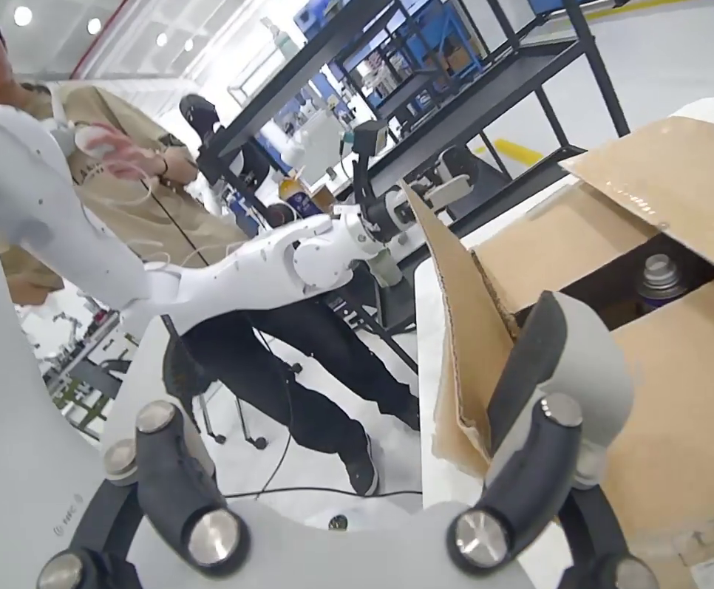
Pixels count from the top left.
[request] Depth to the point at (62,258), please.
[reply] 49.2 cm
[request] How much distance separates the camera from the point at (592,400)?
[reply] 7.8 cm
[request] Is the point at (233,279) more than 27 cm from where the picture was taken? Answer yes or no.
[reply] Yes
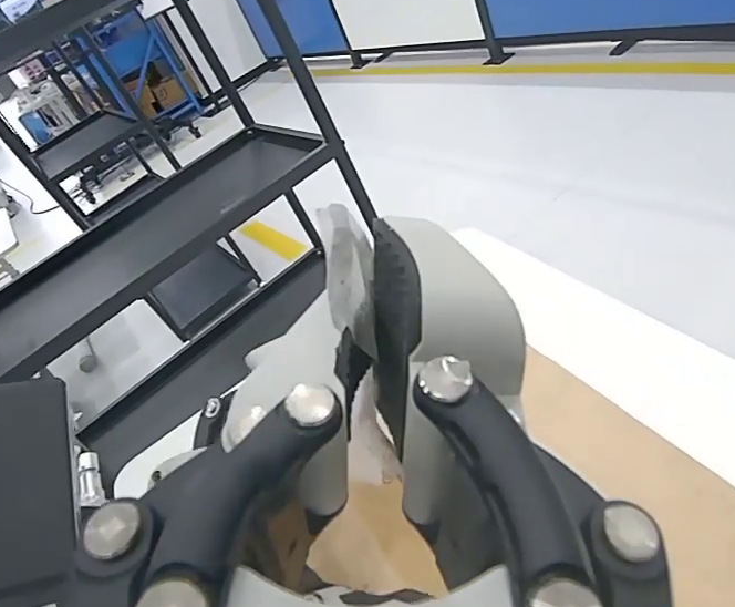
[request] Depth to the point at (332,2), please.
[reply] 355.5 cm
[request] How much distance separates the camera from the point at (565,116)?
[reply] 211.6 cm
[request] Is the point at (643,182) more than 67 cm from where the picture was taken? Answer yes or no.
[reply] Yes
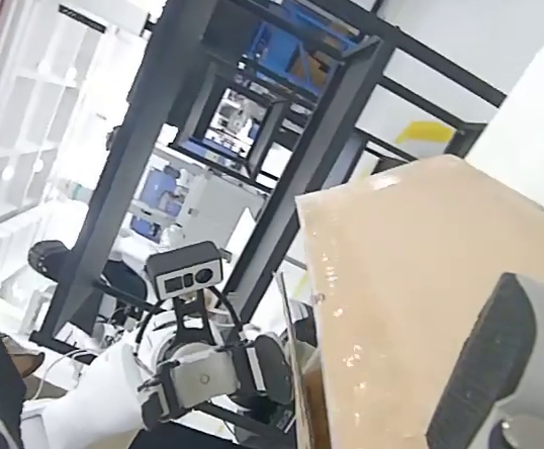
[request] Depth to the point at (514,396), please.
[reply] 7.4 cm
[request] How much distance separates the camera from the point at (125,446)?
[reply] 88.9 cm
[request] Is the point at (508,396) more than 4 cm from where the picture was taken? Answer yes or no.
[reply] Yes
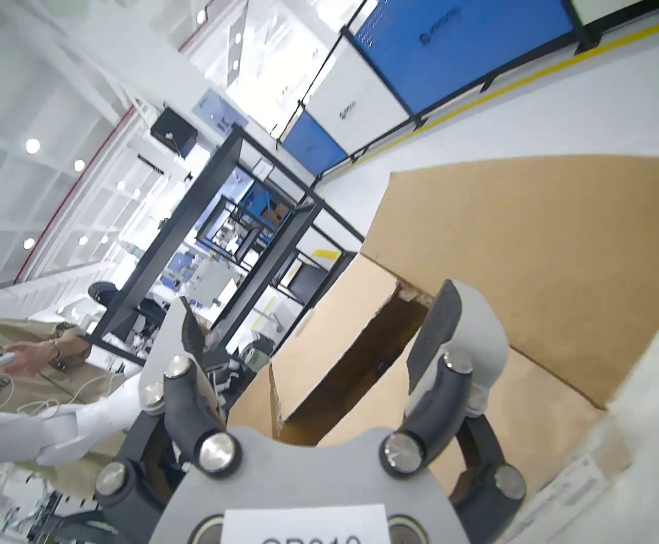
[request] Depth to the point at (585,388), please.
[reply] 11.3 cm
[request] How much distance separates the camera from the point at (510,386)?
[reply] 14.0 cm
[request] Is the point at (417,204) more than 40 cm from where the picture was taken? Answer yes or no.
[reply] No
